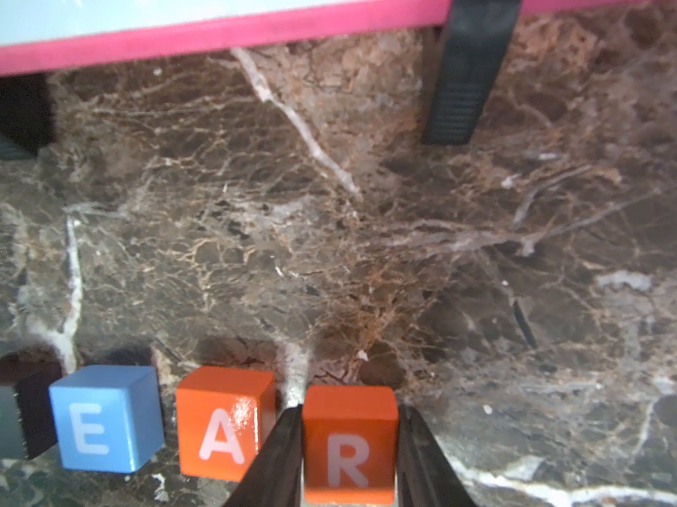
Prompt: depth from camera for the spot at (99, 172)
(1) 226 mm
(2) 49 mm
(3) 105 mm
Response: (3)

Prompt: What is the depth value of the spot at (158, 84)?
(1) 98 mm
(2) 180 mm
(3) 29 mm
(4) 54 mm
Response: (1)

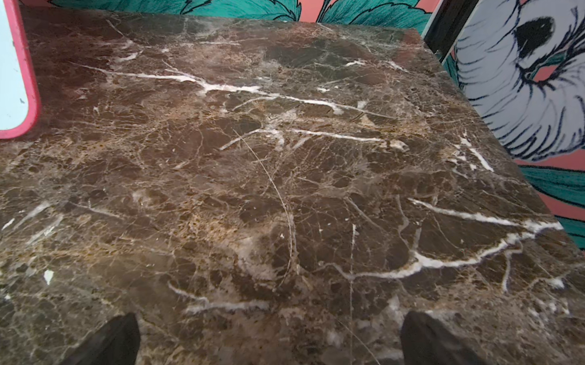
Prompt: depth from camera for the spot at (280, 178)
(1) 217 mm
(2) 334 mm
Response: (1)

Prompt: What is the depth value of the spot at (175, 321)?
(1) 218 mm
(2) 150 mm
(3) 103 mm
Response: (2)

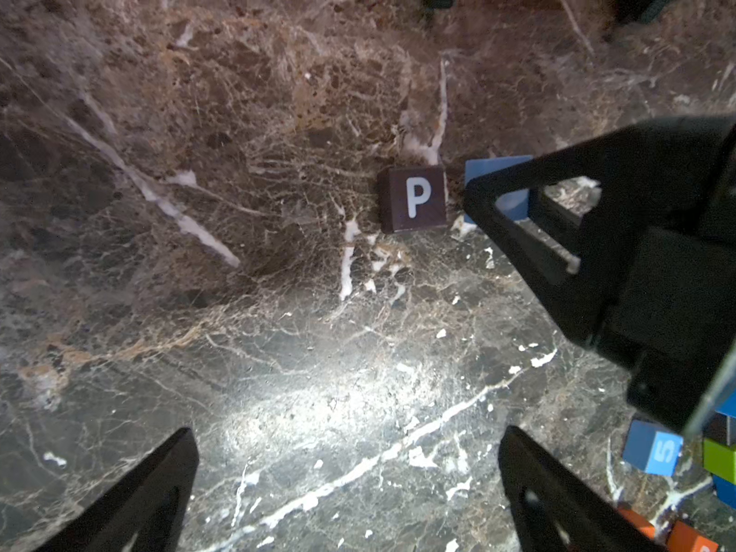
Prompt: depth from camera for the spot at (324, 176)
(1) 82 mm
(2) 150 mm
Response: (2)

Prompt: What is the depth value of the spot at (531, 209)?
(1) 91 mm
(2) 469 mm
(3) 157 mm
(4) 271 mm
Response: (3)

